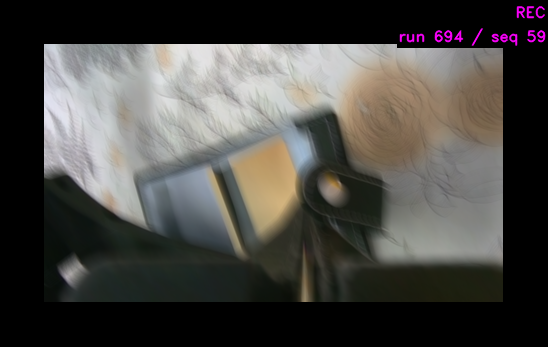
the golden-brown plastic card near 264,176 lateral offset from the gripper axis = Left by 2.3 centimetres.
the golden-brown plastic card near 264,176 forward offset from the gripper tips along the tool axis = 2.0 centimetres.
